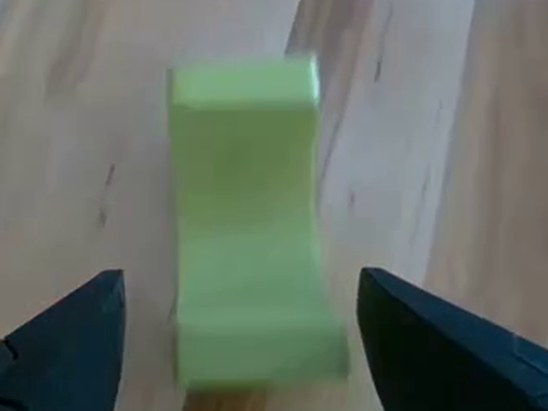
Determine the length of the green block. 6.0 centimetres
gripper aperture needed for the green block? 2.9 centimetres
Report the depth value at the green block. 9.5 centimetres
